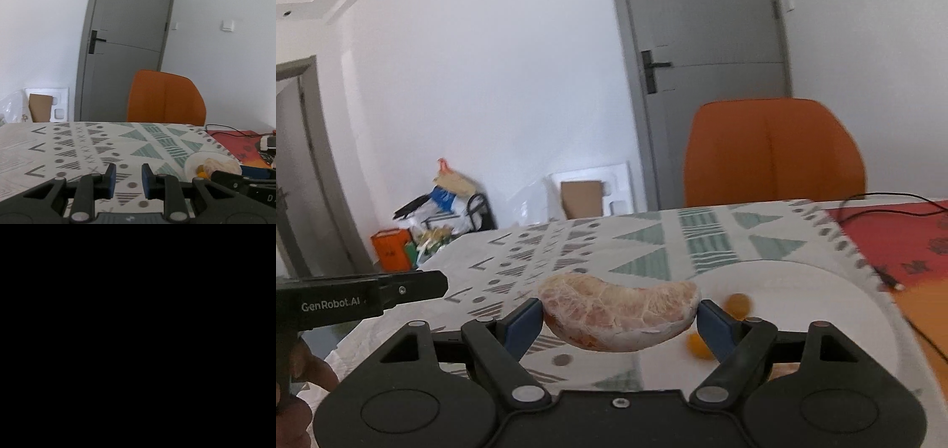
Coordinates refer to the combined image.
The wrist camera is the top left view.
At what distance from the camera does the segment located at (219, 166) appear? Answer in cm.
It's roughly 18.2 cm from the lens.
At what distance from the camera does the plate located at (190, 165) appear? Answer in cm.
It's roughly 32.8 cm from the lens.
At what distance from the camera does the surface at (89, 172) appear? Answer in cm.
It's roughly 28.3 cm from the lens.
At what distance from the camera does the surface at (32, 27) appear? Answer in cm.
It's roughly 117.5 cm from the lens.
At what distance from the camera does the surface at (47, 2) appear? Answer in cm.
It's roughly 113.9 cm from the lens.
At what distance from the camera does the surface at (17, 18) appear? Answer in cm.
It's roughly 107.1 cm from the lens.
